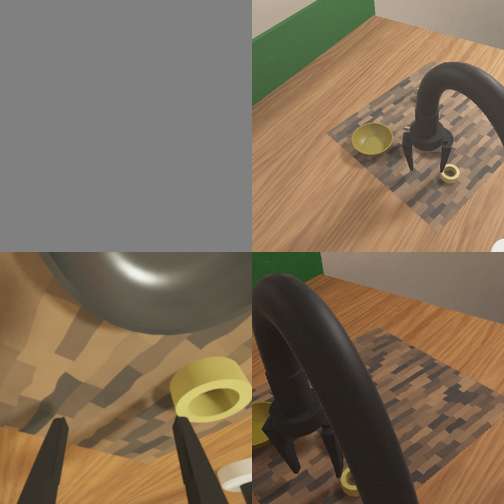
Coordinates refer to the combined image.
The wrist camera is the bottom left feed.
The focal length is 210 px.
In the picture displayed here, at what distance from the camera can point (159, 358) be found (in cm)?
12.8

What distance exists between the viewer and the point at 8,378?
13.2 centimetres

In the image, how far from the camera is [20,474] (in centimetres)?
27.0

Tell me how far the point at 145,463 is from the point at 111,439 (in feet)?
0.28

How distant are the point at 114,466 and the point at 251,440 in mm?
163

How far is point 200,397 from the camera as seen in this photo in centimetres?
15.9

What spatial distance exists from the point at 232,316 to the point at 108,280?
0.170 feet

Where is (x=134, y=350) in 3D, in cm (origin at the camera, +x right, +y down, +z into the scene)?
(0.5, -1.6, 12.2)

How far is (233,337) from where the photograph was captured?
4.77 inches

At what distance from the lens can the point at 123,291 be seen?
0.08m

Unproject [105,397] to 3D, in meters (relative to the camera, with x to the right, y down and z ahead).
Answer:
(-0.016, 0.015, 0.155)

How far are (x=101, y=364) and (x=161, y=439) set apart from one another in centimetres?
12.5

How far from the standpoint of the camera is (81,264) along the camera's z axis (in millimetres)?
73

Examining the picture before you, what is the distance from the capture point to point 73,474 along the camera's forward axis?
11.04 inches

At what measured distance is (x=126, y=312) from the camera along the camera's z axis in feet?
0.28

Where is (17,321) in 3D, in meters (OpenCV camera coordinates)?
(-0.055, -0.029, 0.101)
